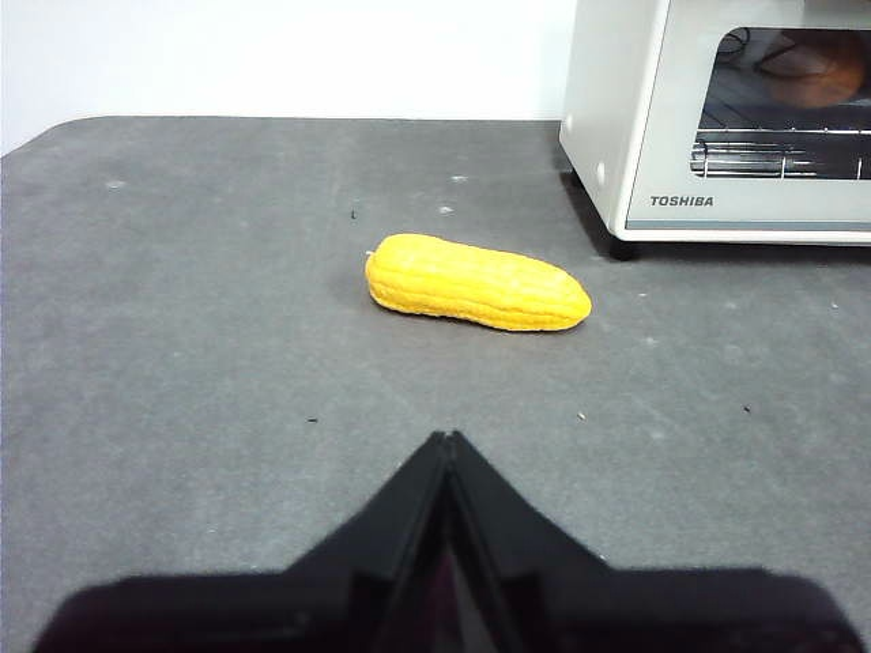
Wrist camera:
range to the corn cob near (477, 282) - 35.2 cm
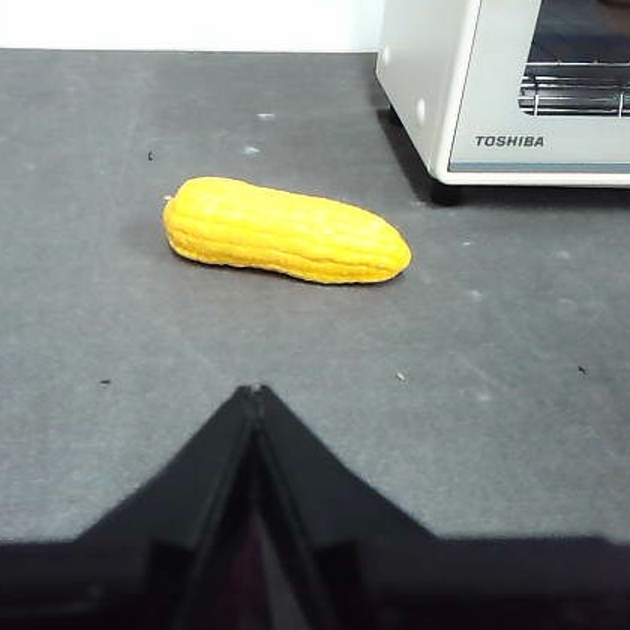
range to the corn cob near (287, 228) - 35.4 cm
